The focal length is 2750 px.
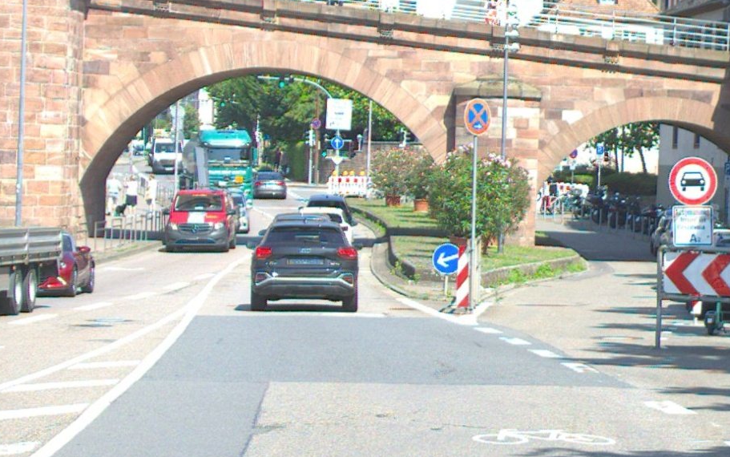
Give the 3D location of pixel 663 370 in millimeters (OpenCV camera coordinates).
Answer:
(2883, 1371, 26480)

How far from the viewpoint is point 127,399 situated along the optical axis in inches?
846

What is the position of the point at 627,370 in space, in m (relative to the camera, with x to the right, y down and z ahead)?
(2.54, 1.37, 26.50)

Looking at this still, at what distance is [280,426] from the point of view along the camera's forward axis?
1919 cm

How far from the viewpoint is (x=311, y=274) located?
44540 millimetres

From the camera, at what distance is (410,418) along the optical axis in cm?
1994

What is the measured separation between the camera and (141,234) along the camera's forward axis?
79.6m

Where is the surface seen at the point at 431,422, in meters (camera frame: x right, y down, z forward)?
(0.47, 1.37, 19.46)

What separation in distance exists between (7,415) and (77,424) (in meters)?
1.10

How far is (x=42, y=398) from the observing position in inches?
839

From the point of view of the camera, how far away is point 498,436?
1846 centimetres

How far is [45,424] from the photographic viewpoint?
61.9 ft

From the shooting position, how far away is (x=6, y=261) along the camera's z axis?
132ft
